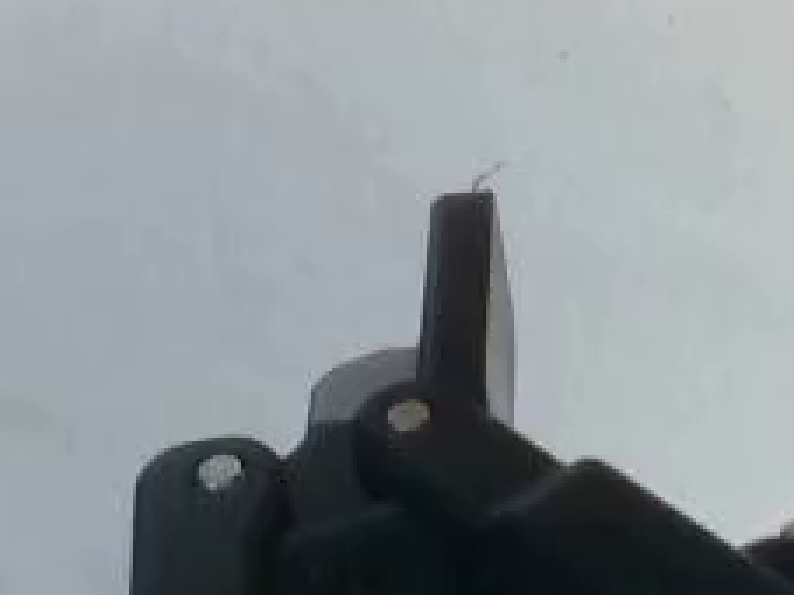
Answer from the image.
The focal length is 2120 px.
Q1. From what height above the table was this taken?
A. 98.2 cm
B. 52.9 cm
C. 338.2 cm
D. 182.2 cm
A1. B

